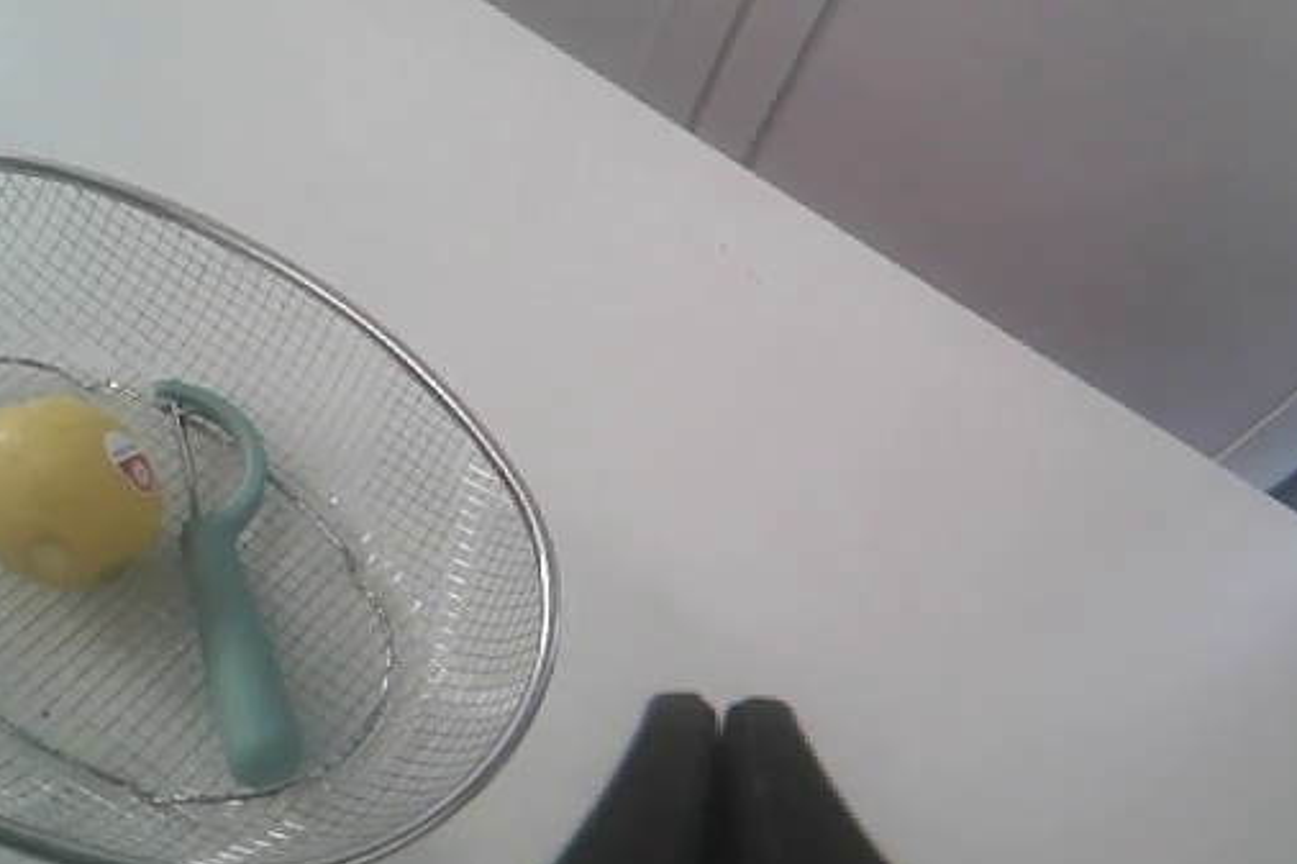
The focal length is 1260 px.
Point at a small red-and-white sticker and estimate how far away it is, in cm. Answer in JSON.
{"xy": [126, 452], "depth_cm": 42.4}
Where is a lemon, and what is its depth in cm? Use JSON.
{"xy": [57, 490], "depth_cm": 40.5}
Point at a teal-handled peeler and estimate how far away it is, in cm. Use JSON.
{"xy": [257, 721], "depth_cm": 42.3}
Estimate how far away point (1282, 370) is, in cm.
116.8
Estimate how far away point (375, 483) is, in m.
0.491
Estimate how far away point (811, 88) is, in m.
1.146
